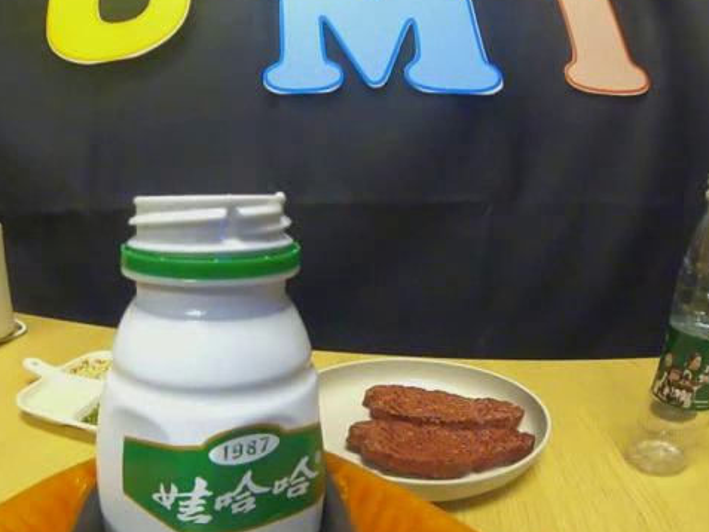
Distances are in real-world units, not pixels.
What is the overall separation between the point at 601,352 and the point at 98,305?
80.7 cm

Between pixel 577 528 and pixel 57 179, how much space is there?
81.8 cm

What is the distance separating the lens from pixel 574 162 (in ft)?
2.072

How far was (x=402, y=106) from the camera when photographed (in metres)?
0.627

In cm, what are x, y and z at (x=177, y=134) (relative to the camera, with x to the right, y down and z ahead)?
(-24.6, -22.1, 64.6)

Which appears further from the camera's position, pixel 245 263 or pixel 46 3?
pixel 46 3

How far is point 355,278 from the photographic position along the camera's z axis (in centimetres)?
67.5

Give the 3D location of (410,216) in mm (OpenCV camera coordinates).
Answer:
(78, -76, 656)

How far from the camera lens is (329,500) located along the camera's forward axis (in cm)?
11.5

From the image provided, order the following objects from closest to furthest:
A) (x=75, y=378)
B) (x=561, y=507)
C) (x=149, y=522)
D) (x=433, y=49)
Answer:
(x=149, y=522) < (x=561, y=507) < (x=75, y=378) < (x=433, y=49)

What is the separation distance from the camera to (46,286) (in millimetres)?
697

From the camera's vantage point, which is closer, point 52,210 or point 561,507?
point 561,507

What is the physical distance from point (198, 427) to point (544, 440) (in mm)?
220

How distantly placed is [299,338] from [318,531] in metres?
0.062

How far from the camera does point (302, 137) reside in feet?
2.104

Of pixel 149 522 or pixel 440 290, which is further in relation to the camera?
pixel 440 290

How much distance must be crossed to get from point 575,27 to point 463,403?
64.1 cm

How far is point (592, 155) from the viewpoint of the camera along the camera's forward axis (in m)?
0.628

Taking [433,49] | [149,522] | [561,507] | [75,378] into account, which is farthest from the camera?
[433,49]

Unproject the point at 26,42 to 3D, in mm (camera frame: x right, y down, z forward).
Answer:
(-535, -463, 620)

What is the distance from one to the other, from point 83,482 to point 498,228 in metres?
0.627

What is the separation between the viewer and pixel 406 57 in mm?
614

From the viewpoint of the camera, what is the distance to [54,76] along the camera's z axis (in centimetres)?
63.3
